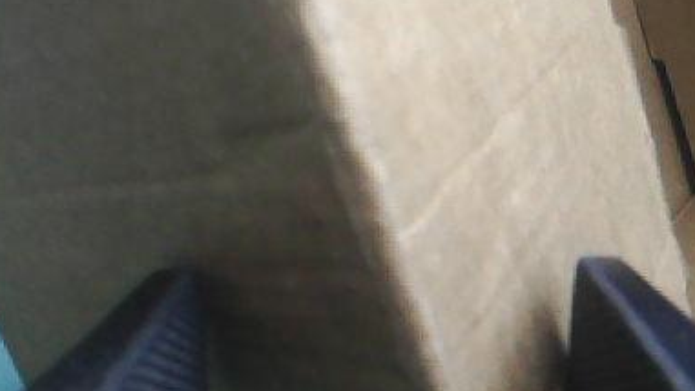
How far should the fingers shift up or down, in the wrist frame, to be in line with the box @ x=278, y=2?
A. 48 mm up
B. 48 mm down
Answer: A
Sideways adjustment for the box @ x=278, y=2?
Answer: 12 mm to the left.
